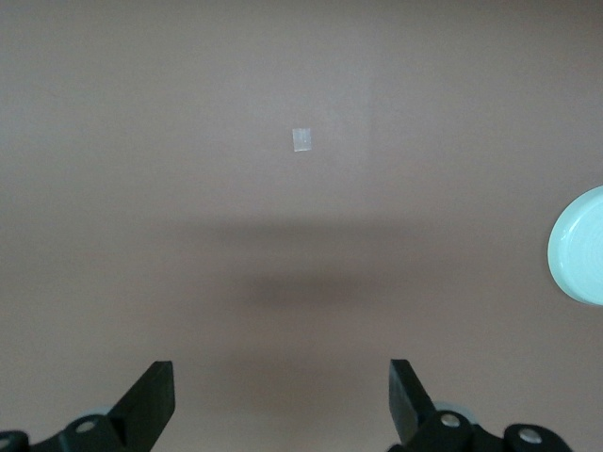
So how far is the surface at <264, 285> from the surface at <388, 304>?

18.6 centimetres

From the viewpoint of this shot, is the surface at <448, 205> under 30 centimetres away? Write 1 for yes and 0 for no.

0

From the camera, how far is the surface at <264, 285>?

53.8 centimetres

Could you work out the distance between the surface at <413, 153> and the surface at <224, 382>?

44.5 centimetres

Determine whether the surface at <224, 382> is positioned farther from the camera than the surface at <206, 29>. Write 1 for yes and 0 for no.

1

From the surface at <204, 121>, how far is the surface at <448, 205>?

35.6 centimetres

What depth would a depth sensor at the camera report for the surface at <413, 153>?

49.9 centimetres

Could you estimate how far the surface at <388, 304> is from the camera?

54.0 centimetres

